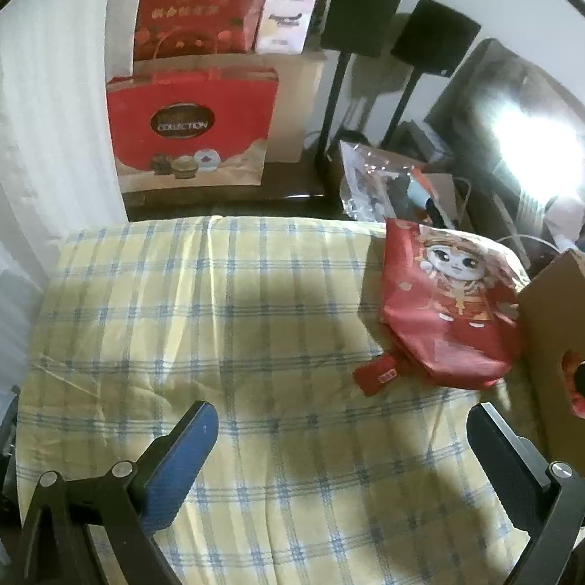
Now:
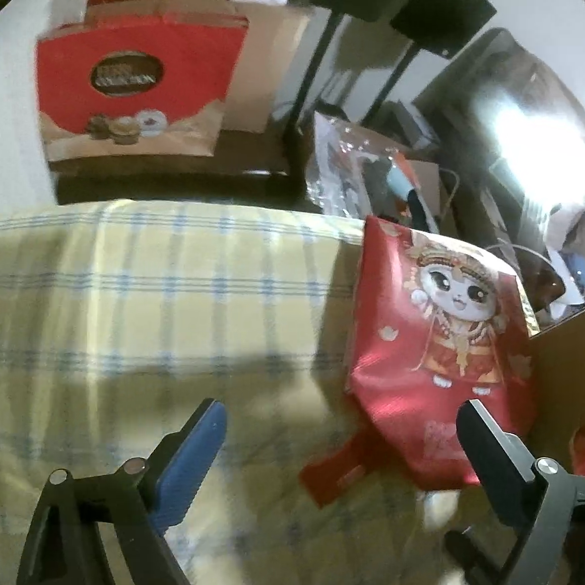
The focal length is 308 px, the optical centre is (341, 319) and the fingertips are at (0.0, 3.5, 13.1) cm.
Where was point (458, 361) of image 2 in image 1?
[457, 305]
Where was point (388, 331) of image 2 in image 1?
[405, 285]
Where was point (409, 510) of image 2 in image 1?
[432, 408]
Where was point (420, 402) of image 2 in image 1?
[431, 329]
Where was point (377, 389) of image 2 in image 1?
[401, 319]
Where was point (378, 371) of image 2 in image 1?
[399, 308]
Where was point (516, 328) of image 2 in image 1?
[503, 285]
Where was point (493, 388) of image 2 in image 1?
[485, 324]
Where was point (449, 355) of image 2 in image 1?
[450, 301]
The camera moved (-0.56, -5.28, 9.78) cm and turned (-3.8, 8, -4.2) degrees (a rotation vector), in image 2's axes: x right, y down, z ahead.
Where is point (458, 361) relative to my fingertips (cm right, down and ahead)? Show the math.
In image 1: (457, 305)
Lens distortion: small
Corrected for the turn = (457, 305) rotated by (3.8, -8, 4.2) degrees = (412, 292)
Disparity in y = 292 − 361 = -69 px
Pixels from centre = 292 − 319 = -27 px
Depth = (focal length × move down − pixels from centre × move ahead) ÷ disparity = (308 × (-5.28) − (-27) × 9.78) ÷ (-69) = (-1626.24 − (-264.06)) ÷ (-69) = -1362.18 ÷ (-69) = 19.7 cm
Right of the camera ≈ 7.9 cm
Down from the camera ≈ 2.9 cm
From the fingertips = (right, down, depth) − fingertips = (7.9, 2.9, 19.7) − (0.0, 3.5, 13.1) = (7.9, -0.6, 6.6) cm
Between the fingers? no
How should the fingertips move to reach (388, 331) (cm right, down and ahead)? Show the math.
In image 1: (405, 285)
Lens distortion: small
Corrected for the turn = (405, 285) rotated by (3.8, -8, 4.2) degrees = (365, 268)
Disparity in y = 268 − 331 = -63 px
Pixels from centre = 268 − 319 = -51 px
Depth = (focal length × move down − pixels from centre × move ahead) ÷ disparity = (308 × (-5.28) − (-51) × 9.78) ÷ (-63) = (-1626.24 − (-498.78)) ÷ (-63) = -1127.46 ÷ (-63) = 17.9 cm
Right of the camera = (x − centre x) × depth ÷ focal length = (388 − 341) × 17.9 ÷ 308 = 2.7 cm
Down from the camera = (y − centre y) × depth ÷ focal length = (331 − 319) × 17.9 ÷ 308 = 0.7 cm
From the fingertips = (right, down, depth) − fingertips = (2.7, 0.7, 17.9) − (0.0, 3.5, 13.1) = (2.7, -2.8, 4.8) cm
Between the fingers? no
